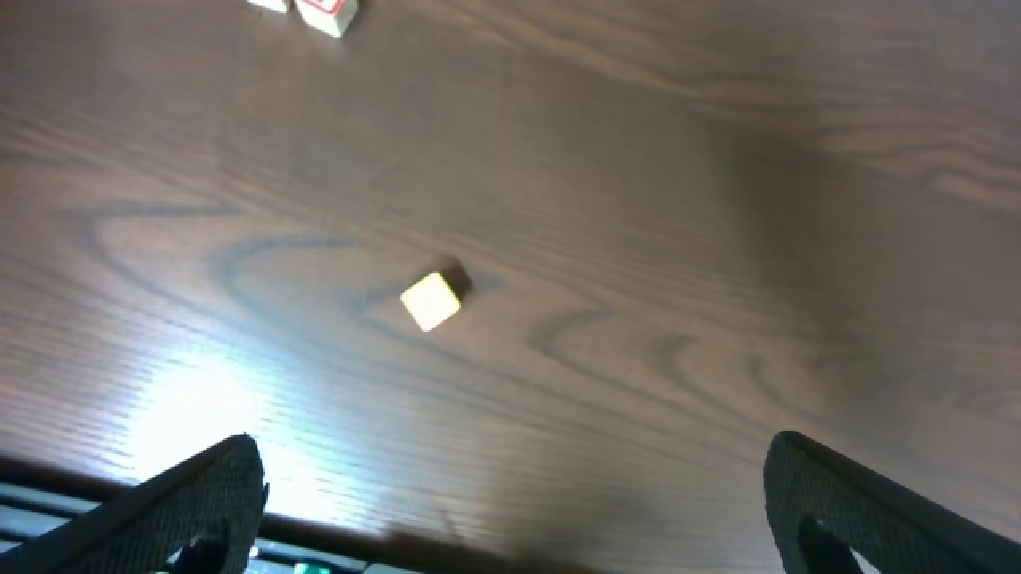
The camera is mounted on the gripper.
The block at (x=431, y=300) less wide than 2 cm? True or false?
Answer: False.
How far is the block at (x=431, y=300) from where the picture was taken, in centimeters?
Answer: Roughly 35.1 cm.
